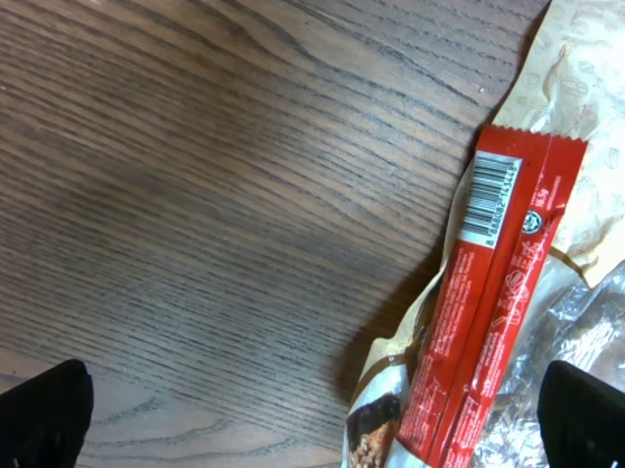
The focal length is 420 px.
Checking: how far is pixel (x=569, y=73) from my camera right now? Around 14.2 cm.
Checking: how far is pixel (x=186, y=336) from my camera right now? Around 17.2 cm.
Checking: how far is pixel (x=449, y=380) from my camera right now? Around 15.4 cm.
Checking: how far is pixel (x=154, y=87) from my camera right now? Around 14.7 cm.
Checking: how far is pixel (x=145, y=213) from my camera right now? Around 15.8 cm.
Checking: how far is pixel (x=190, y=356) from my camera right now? Around 17.4 cm.
